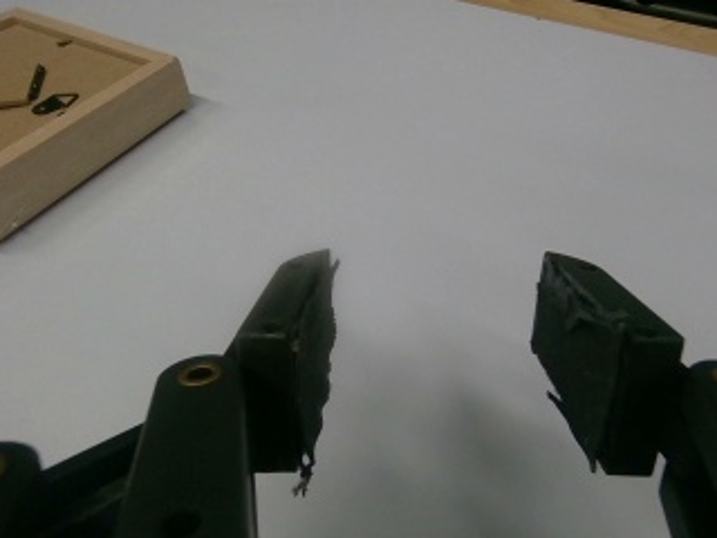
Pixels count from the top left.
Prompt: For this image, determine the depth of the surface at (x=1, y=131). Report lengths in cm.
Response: 21.4 centimeters

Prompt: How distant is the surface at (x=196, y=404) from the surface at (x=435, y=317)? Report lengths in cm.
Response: 12.5 centimeters

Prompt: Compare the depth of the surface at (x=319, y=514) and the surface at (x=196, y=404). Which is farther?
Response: the surface at (x=319, y=514)

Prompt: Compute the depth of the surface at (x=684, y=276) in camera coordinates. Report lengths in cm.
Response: 19.0 centimeters

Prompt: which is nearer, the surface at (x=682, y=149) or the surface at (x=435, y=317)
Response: the surface at (x=435, y=317)

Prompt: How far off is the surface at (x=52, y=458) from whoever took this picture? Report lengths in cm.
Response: 15.2 centimeters

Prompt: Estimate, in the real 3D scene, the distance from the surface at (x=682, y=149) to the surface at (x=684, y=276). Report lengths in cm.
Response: 9.0 centimeters

